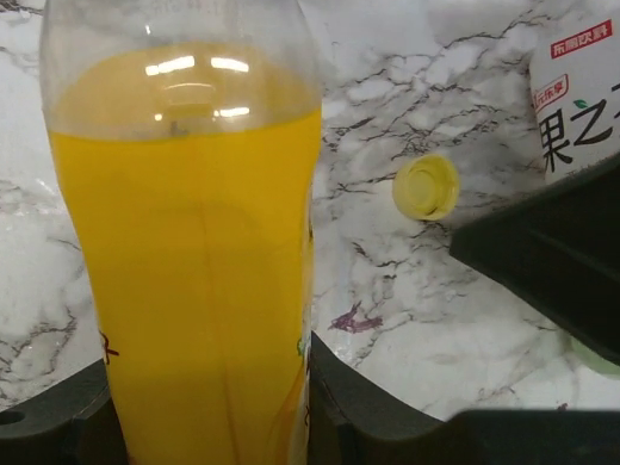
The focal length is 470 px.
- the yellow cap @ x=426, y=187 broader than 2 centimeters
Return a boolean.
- true
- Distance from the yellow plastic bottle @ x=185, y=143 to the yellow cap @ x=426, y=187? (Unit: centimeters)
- 18.7 centimeters
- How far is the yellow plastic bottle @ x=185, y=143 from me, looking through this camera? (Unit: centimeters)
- It's roughly 6.8 centimeters from the lens.
